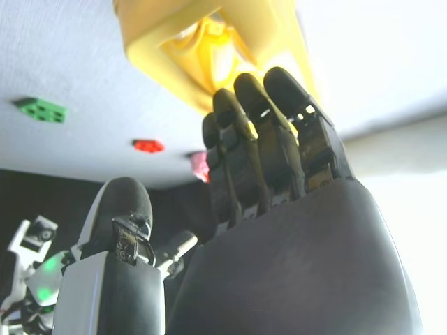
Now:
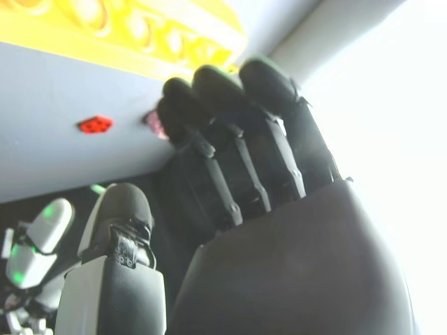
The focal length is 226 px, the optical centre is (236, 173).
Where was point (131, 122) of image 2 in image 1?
[179, 153]
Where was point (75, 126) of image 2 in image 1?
[131, 141]
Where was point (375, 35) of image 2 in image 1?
[417, 182]
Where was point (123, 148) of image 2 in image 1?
[151, 167]
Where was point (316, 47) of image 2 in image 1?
[362, 165]
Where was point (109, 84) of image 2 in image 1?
[189, 126]
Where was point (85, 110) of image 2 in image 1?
[152, 134]
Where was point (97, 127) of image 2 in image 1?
[149, 148]
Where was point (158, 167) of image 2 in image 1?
[163, 188]
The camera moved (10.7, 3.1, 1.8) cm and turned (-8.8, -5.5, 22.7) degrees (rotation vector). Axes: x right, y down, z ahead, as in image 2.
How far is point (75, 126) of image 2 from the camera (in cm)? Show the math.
In image 1: (131, 141)
Lens distortion: small
With the camera's turn undone = (131, 141) rotated by (8.8, 5.5, -22.7) degrees = (143, 146)
Shift in x = 143 - 75 = 68 px
Pixels from centre = 143 - 236 = -93 px
Depth = (focal length * move right - pixels from centre * move ahead) / shift = (226 * 10.7 - (-93) * 1.8) / 68 = (2418.2 - (-167.4)) / 68 = 2585.6 / 68 = 38.0 cm
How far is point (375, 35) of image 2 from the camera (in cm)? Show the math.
In image 1: (417, 182)
Lens distortion: small
With the camera's turn undone = (417, 182) rotated by (8.8, 5.5, -22.7) degrees = (443, 63)
Shift in x = 443 - 375 = 68 px
Pixels from centre = 443 - 236 = 207 px
Depth = (focal length * move right - pixels from centre * move ahead) / shift = (226 * 10.7 - 207 * 1.8) / 68 = (2418.2 - 372.6) / 68 = 2045.6 / 68 = 30.1 cm
